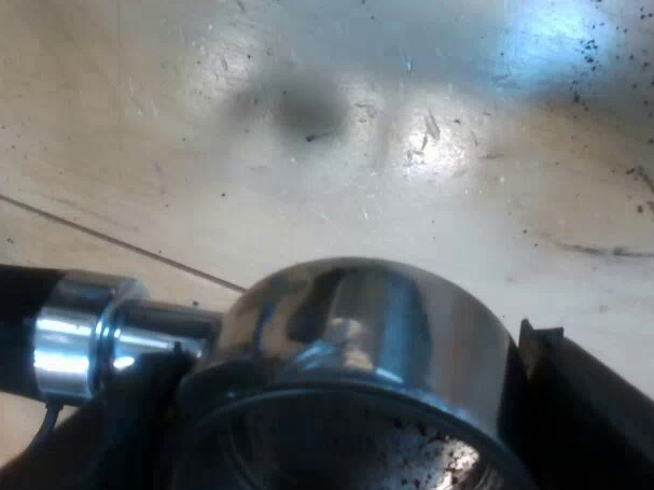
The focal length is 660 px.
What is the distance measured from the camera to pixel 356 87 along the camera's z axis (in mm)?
253

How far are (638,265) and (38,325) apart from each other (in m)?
0.194

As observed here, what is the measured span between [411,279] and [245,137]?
190 millimetres

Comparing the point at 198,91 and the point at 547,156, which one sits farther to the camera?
the point at 198,91

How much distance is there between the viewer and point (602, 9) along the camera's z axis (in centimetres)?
20.9

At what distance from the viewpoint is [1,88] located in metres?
0.333

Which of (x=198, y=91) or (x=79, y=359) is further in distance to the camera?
(x=198, y=91)

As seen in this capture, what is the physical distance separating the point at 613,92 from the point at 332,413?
15.7 centimetres

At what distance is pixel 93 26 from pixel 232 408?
255 mm

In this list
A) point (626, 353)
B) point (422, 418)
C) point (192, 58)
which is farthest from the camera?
point (192, 58)

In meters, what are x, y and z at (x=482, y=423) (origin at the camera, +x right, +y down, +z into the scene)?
(0.021, 0.024, 0.089)

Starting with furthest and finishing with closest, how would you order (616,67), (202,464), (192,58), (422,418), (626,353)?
(192,58), (626,353), (616,67), (202,464), (422,418)

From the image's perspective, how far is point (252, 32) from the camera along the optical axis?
264 mm

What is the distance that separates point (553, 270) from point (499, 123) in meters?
0.058

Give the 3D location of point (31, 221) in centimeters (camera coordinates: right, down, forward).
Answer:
(-15.7, -1.3, 35.7)

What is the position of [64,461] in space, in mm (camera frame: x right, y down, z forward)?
(-29, 24, 74)

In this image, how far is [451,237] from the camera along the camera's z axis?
257mm

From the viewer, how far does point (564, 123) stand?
0.225 m

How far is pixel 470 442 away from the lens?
0.089m

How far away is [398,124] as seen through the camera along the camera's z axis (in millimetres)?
251

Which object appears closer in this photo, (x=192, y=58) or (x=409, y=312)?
(x=409, y=312)

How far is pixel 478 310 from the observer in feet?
0.349
